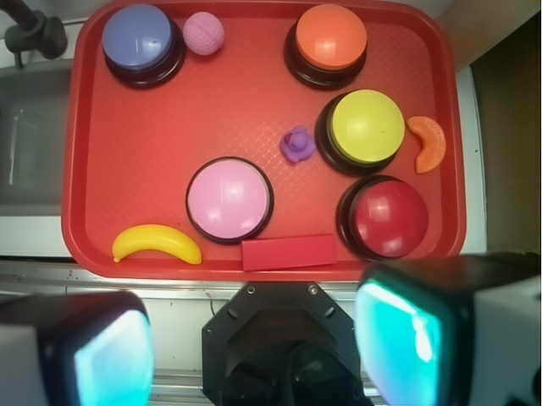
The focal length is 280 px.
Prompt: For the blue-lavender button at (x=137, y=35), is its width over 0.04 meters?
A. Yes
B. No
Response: A

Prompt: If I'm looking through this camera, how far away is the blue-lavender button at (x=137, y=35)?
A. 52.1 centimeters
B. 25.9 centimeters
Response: B

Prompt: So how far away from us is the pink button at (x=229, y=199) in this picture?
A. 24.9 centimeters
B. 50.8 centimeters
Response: A

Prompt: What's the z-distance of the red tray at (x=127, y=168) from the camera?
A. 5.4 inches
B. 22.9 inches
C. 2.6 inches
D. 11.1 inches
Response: D

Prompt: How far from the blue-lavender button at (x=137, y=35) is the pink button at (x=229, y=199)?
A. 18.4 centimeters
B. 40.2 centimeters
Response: A

